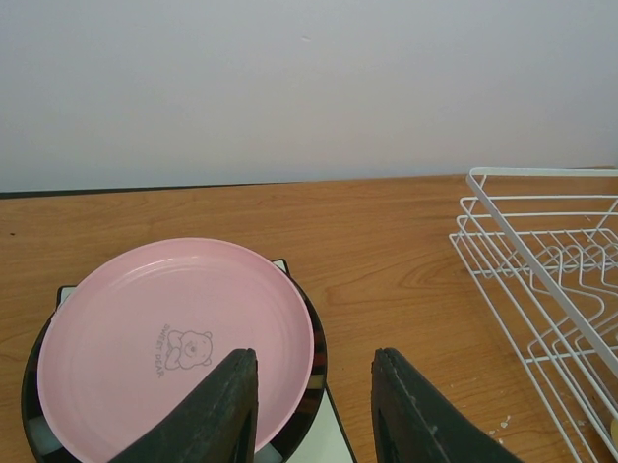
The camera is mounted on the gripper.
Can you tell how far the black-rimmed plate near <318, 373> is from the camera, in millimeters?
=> 307mm.
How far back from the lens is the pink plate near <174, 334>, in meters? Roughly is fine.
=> 0.32m.
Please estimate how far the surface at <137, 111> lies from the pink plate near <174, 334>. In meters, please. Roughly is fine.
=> 0.27m.
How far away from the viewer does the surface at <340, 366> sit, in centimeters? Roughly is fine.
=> 37cm.
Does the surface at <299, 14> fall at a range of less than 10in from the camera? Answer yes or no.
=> No.
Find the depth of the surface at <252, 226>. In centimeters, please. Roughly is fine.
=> 48cm.
